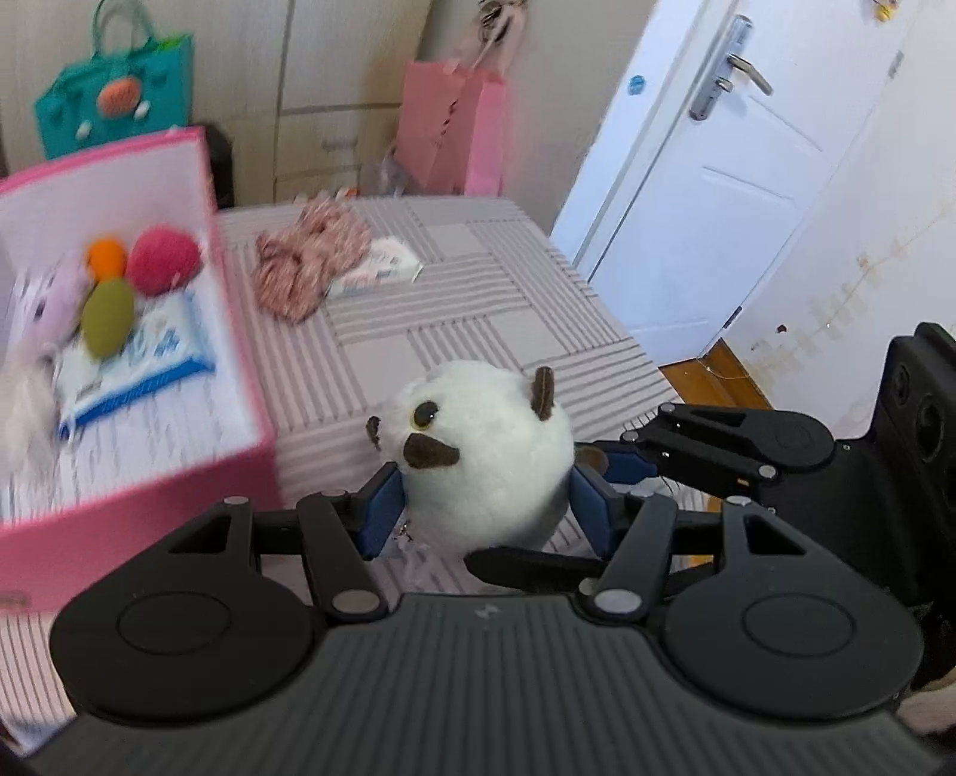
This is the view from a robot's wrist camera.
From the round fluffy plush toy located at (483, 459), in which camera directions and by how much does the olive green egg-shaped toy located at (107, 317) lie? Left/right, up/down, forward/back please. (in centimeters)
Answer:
23.7 cm to the left, 6.0 cm up and 6.8 cm forward
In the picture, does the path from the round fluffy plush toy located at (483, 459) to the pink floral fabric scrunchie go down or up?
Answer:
up
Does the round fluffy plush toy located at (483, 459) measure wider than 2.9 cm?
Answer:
yes
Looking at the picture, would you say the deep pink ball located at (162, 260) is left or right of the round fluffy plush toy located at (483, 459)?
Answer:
left
